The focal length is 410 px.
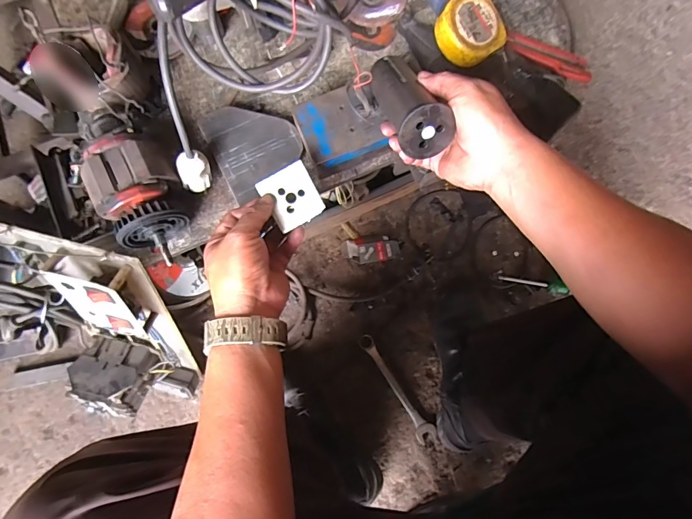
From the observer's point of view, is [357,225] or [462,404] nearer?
[462,404]

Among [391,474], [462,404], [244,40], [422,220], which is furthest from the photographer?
[422,220]

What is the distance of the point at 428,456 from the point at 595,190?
1.899ft

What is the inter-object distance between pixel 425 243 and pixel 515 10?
0.405 m

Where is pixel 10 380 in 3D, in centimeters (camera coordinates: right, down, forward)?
(-61.0, 22.0, 75.2)

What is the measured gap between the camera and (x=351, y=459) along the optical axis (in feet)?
2.043

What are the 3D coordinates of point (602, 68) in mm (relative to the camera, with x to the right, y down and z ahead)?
(544, -403, 876)

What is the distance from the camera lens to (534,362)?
53.0 cm

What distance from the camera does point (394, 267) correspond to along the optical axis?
2.627 feet

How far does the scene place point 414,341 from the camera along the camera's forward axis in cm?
78.2

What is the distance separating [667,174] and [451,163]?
701 mm

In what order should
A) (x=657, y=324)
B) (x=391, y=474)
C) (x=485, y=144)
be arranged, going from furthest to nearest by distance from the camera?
(x=391, y=474) > (x=485, y=144) > (x=657, y=324)

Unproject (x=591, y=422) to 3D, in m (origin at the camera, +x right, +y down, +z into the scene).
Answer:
(0.271, 0.180, 0.458)

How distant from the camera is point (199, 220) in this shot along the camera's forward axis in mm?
510

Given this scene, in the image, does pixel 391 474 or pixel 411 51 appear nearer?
pixel 411 51

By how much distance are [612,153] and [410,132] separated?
0.671 metres

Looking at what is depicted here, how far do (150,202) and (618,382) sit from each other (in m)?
0.541

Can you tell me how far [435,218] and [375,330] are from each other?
0.253m

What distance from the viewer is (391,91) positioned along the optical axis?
0.418 meters

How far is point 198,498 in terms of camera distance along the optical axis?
0.302m

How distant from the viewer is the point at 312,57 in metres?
0.407

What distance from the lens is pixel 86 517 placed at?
0.292 metres

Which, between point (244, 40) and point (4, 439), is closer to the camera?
point (244, 40)
